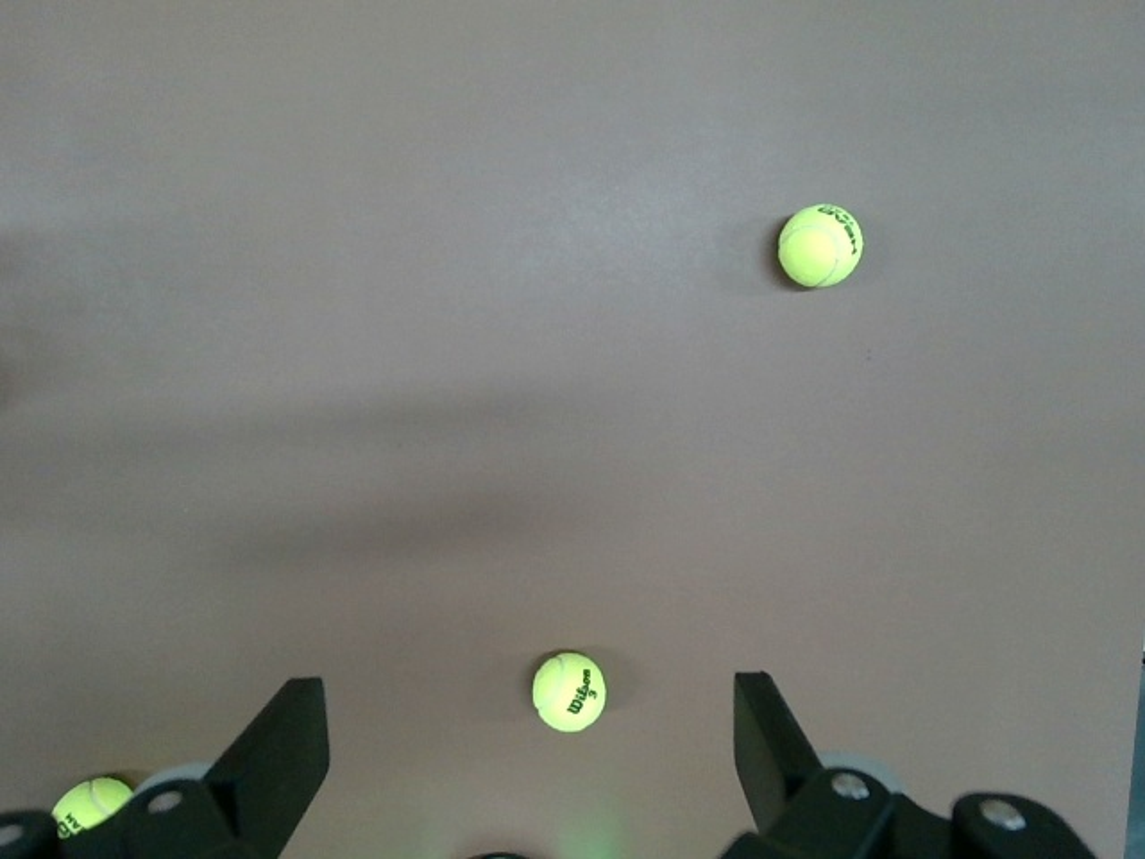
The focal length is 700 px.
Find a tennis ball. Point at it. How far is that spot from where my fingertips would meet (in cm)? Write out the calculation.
Where the fingertips would meet: pixel (531, 684), depth ≈ 16.4 cm
Tennis ball: pixel (820, 240), depth ≈ 55.3 cm
Forward = object depth - fingertip depth = 55.3 - 16.4 = 38.9 cm
Right of the fingertips ≈ 20.6 cm
Down from the fingertips ≈ -21.3 cm
Distance = √(forward² + right² + down²) = √(38.9² + 20.6² + (-21.3)²) = 48.9 cm
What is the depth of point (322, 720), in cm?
15.4
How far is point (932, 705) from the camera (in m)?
0.701
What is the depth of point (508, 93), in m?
0.571
